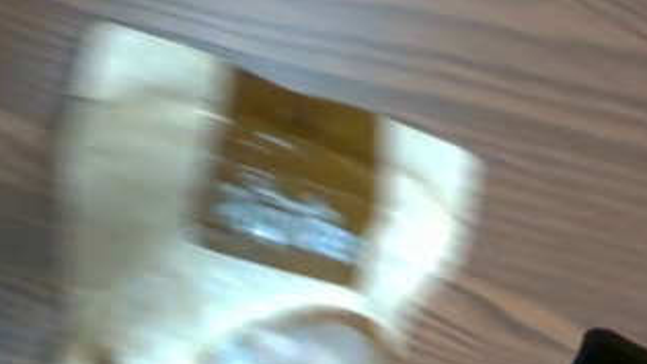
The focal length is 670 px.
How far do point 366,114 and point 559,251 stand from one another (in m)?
0.111

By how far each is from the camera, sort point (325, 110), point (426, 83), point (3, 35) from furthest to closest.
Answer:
point (426, 83) → point (325, 110) → point (3, 35)

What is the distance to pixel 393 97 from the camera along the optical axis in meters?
0.260

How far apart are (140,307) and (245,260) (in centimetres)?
3.6

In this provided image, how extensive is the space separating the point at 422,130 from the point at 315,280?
7.8 centimetres

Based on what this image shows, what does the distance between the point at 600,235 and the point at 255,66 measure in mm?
172

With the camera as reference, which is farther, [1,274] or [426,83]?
[426,83]

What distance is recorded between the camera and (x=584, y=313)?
312 mm

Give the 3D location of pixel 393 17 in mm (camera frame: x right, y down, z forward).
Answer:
(26, -62, 253)

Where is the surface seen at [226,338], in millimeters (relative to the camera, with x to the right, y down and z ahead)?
(-32, 50, 219)

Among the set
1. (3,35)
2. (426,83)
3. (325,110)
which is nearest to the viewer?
(3,35)

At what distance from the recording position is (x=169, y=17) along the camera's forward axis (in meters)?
0.224

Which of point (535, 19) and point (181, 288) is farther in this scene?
point (535, 19)

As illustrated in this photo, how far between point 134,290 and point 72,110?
0.214 ft

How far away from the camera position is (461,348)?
0.293 metres

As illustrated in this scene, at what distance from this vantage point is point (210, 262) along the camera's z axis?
0.211 meters

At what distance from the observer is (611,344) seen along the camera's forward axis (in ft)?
0.310

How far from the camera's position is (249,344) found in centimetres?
22.3

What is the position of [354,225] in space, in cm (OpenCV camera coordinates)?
(1.0, 1.4, 23.3)

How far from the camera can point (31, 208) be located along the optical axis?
0.220 m

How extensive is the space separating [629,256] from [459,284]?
0.085 m

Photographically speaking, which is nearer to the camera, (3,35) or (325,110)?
(3,35)

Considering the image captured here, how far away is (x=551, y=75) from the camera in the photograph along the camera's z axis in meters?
0.283
